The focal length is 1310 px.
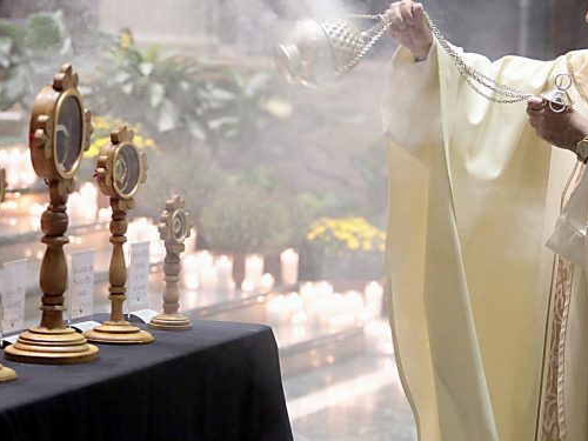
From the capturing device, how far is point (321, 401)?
21.7 ft

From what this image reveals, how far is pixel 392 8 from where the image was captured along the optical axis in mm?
3579

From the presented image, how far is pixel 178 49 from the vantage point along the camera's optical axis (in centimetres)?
1041

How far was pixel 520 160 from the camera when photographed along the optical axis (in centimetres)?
383

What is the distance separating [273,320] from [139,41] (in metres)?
3.31

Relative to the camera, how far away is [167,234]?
11.1 ft

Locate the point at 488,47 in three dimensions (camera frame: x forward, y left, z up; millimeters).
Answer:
(9618, -1435, 1274)

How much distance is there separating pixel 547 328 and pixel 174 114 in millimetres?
6484

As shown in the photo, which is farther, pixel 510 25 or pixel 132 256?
pixel 510 25

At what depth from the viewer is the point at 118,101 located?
987 cm

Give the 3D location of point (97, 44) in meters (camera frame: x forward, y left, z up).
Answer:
(10.08, 1.51, 1.35)

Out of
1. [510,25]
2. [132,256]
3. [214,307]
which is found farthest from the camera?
[510,25]

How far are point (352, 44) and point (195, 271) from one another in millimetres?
4998

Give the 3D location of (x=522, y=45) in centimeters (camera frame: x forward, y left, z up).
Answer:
(954, -167, 128)

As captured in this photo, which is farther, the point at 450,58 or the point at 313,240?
the point at 313,240

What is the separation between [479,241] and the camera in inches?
150

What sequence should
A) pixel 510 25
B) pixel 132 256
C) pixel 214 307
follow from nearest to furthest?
pixel 132 256, pixel 214 307, pixel 510 25

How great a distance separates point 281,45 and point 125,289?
0.79 m

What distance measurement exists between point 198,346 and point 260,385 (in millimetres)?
347

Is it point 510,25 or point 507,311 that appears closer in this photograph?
point 507,311

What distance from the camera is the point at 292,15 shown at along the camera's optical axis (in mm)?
4857

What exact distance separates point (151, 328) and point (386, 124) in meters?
0.91

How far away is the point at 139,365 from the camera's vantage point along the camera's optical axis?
283 cm
